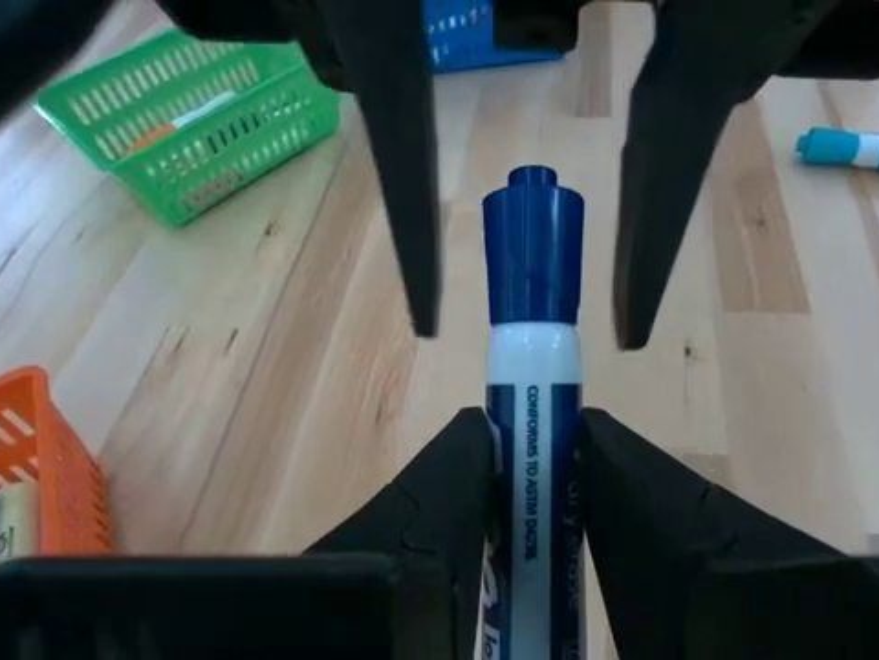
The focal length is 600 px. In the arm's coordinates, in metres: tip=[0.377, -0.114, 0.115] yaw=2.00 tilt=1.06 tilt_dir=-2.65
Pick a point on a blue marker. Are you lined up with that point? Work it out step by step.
Blue marker: pixel (533, 275)
Where the gripper would land if it went straight down: (536, 439)
Error right in the image: about 0.002 m
Error up in the image: about 0.016 m
Image right, in the arm's axes = (cos(yaw), sin(yaw)) = (cos(2.00), sin(2.00)) = (-0.416, 0.909)
Image up, in the arm's axes = (-sin(yaw), cos(yaw)) = (-0.909, -0.416)
Move = error right * image right + error up * image up = 0.002 * (-0.416, 0.909) + 0.016 * (-0.909, -0.416) = (-0.015, -0.005) m
New position = tip + move = (0.377, -0.114) + (-0.015, -0.005) = (0.362, -0.119) m
Distance to move = sqrt((-0.015)^2 + (-0.005)^2) = 0.016 m
Lined up (within 0.02 m)? 0.016 < 0.02, so yes
